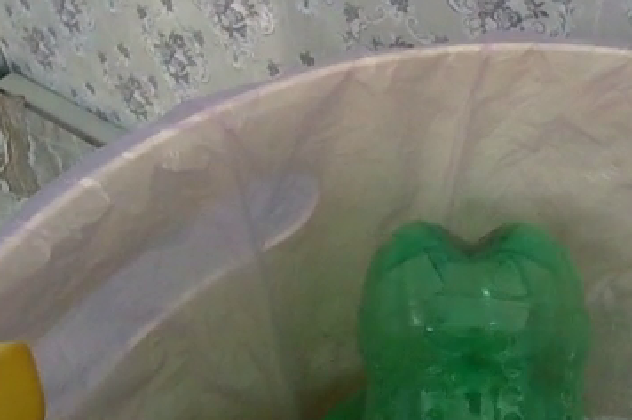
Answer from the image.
To blur out the green bottle at pixel (506, 309) for privacy, which half of the image should I blur, left or right?

right

Reading the photo left to right like a line of English text, do you come to the green bottle at pixel (506, 309) before or after the photo's centre?

after

